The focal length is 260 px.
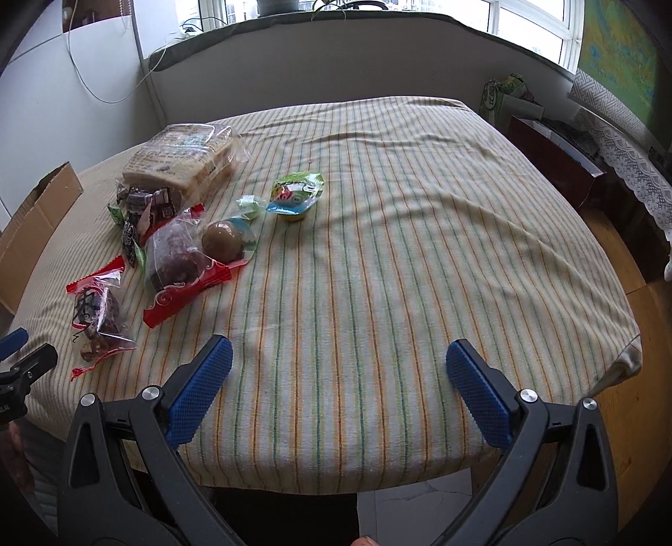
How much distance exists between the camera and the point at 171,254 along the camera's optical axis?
11.5 centimetres

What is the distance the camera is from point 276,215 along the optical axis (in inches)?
6.80

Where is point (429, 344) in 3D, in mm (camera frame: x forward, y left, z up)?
(115, -45, -38)

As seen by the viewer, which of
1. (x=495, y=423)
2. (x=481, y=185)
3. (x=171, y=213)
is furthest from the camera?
(x=481, y=185)

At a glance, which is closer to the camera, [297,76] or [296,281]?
[296,281]

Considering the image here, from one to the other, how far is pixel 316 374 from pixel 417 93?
0.821 meters

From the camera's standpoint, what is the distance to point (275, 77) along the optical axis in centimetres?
58.3

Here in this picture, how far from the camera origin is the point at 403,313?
0.410ft

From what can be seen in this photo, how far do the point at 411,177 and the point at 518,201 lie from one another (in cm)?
9.6

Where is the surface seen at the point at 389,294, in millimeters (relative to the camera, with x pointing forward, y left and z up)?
(132, -27, -15)

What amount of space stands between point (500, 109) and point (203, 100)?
0.913 metres

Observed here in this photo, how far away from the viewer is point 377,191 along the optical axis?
0.185 m

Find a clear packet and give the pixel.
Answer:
[222,241]

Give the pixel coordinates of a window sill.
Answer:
[392, 14]

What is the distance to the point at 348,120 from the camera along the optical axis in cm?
27.8

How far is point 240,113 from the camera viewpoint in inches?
25.91

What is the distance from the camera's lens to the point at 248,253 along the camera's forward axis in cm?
15.2

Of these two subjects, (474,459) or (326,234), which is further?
(326,234)

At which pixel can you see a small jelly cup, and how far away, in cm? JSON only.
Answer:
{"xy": [296, 197], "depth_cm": 15.7}

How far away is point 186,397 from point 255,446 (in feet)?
0.144
